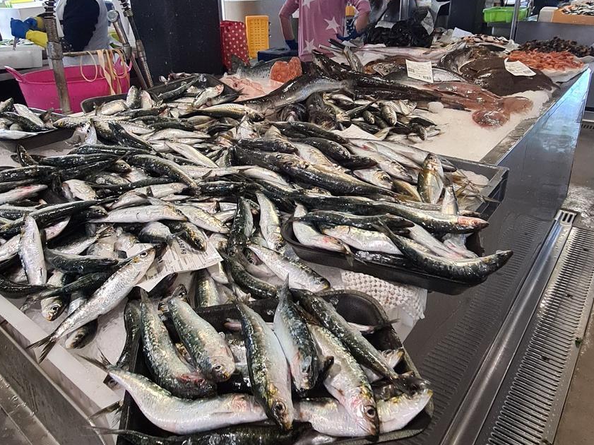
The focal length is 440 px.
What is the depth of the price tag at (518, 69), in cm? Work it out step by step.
Edges: (504, 68), (535, 72)
Actual size ≈ 23.3 cm
Size in the image = sqrt((535 - 504)^2 + (72 - 68)^2) = 31 px
Distance from the camera = focal length * actual size / size in the image = 440 * 23.3 / 31 = 330.7 cm
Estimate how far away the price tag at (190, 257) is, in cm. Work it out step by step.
Edges: (159, 260), (221, 258)
Actual size ≈ 16.1 cm
Size in the image = sqrt((221 - 159)^2 + (260 - 258)^2) = 62 px
Distance from the camera = focal length * actual size / size in the image = 440 * 16.1 / 62 = 114.3 cm
